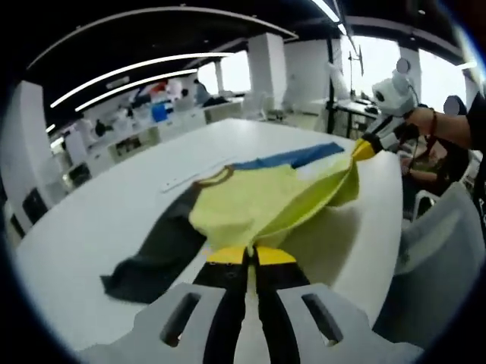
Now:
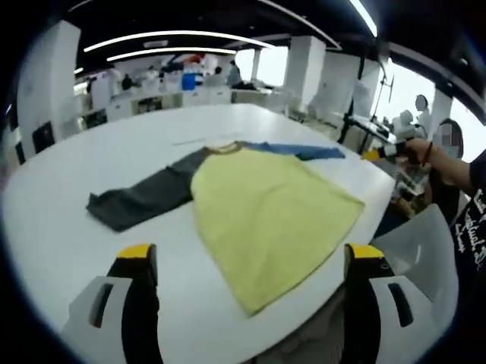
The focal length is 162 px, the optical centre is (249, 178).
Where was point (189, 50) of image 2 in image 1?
[151, 80]
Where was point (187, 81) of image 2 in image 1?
[157, 112]
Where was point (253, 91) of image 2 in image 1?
[225, 104]
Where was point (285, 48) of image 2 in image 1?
[244, 52]
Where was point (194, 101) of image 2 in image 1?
[170, 130]
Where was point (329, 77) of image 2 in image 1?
[294, 68]
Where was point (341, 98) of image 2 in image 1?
[312, 84]
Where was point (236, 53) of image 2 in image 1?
[197, 71]
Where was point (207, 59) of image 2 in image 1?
[171, 84]
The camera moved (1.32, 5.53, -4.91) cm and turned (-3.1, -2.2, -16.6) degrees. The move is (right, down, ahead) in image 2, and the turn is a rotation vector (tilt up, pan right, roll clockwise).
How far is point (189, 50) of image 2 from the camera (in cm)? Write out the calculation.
In image 1: (151, 80)
Lens distortion: too large to triangulate
Estimated depth ≈ 428.1 cm
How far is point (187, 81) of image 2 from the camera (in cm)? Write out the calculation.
In image 1: (157, 112)
Lens distortion: too large to triangulate
Estimated depth ≈ 199.6 cm
